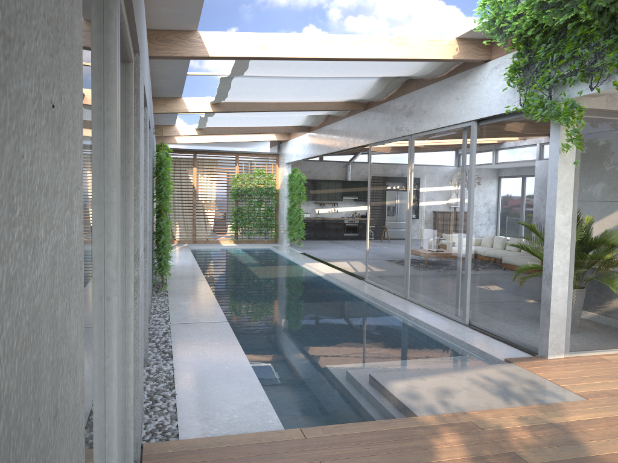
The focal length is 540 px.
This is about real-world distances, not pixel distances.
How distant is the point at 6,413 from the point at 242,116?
12.7 meters

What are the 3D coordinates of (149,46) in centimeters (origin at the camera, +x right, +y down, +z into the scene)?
(-167, -194, 561)

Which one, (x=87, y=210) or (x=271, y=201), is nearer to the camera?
(x=87, y=210)

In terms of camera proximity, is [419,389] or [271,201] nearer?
[419,389]

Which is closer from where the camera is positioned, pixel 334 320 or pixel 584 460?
pixel 584 460

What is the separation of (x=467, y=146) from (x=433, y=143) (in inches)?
37.9

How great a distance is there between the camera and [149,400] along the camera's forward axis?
435cm

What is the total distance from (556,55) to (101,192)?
5.06 meters

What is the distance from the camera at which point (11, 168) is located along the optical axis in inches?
16.6

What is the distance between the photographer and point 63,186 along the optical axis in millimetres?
653

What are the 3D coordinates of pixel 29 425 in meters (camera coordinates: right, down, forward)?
(-0.25, 0.18, 0.48)

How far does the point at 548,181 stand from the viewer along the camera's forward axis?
567 centimetres

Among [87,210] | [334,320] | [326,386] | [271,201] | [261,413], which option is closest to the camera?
[87,210]

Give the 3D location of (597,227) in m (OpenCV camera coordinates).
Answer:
(3.12, -0.04, 5.80)

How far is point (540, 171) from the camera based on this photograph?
5938 mm

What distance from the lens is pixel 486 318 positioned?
6.92m

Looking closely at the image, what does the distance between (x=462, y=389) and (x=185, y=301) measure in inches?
192

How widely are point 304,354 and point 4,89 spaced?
574cm

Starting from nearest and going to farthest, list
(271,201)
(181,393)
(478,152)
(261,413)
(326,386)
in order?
(261,413) → (181,393) → (326,386) → (478,152) → (271,201)

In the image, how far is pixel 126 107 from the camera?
2.99 meters

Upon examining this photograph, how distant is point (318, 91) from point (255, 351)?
195 inches

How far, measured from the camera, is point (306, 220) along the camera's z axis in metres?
20.0

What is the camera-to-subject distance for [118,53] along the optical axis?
1.93 meters
